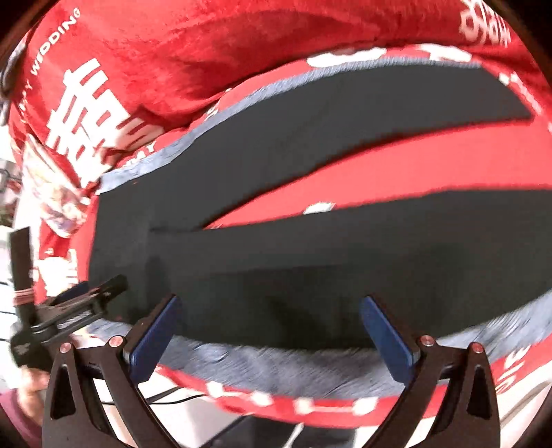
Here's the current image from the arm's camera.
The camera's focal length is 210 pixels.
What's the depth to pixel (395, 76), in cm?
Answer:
17.2
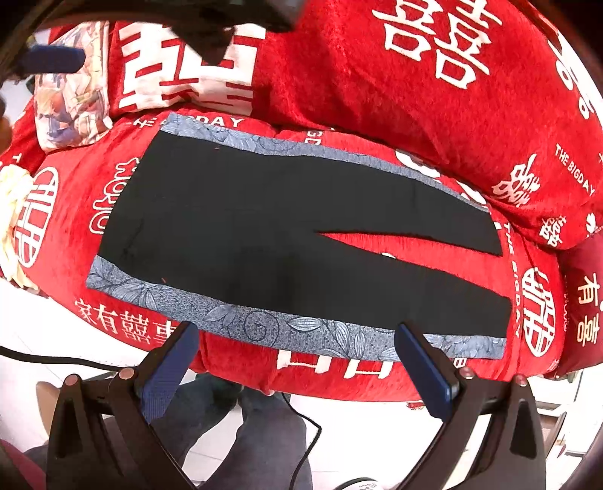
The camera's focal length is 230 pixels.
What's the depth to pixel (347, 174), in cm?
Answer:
41.1
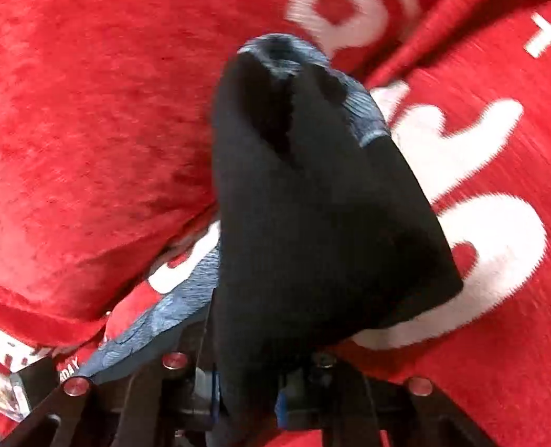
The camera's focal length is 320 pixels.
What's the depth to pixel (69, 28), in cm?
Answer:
13.3
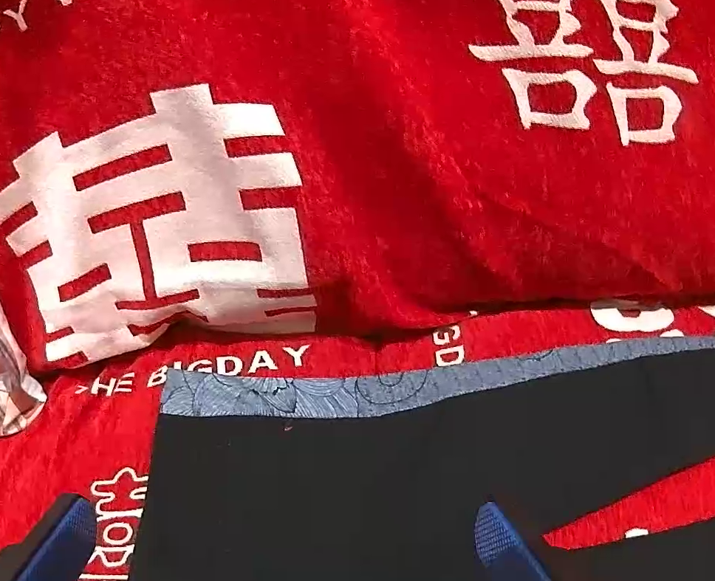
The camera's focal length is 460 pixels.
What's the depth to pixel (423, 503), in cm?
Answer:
37.7
